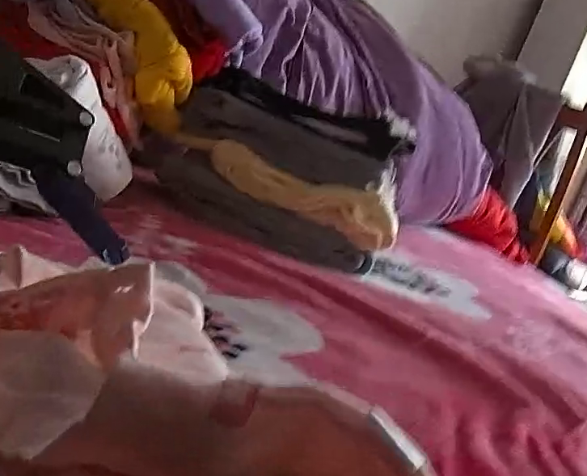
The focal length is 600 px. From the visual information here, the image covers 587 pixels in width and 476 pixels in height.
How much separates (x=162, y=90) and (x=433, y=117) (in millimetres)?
554

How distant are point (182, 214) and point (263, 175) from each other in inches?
3.94

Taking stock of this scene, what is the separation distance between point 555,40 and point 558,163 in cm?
79.3

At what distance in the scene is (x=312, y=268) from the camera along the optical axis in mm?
610

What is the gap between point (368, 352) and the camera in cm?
43.8

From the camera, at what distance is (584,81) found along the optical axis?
1994mm

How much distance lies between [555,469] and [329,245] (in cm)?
35.6

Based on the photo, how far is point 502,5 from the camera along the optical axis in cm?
214.8

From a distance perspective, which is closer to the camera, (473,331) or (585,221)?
(473,331)

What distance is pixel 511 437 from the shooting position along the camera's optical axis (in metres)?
0.359

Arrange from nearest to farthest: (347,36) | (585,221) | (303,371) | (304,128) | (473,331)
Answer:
(303,371), (473,331), (304,128), (347,36), (585,221)

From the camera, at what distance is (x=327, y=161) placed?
635 mm

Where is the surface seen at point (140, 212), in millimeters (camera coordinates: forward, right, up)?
(628, -162, 30)

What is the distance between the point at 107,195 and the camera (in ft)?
1.824

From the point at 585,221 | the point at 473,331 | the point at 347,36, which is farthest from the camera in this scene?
the point at 585,221

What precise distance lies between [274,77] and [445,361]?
49.5 centimetres

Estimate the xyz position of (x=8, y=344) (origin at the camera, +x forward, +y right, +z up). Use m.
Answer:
(0.167, -0.087, -0.028)

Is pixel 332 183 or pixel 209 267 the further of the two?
pixel 332 183

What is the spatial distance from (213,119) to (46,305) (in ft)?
1.608

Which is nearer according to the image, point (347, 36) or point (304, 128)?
point (304, 128)

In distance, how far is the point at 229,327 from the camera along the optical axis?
42.4cm

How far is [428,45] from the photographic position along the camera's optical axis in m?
2.098

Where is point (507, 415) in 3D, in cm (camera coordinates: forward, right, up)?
(38.7, 14.8, -12.1)
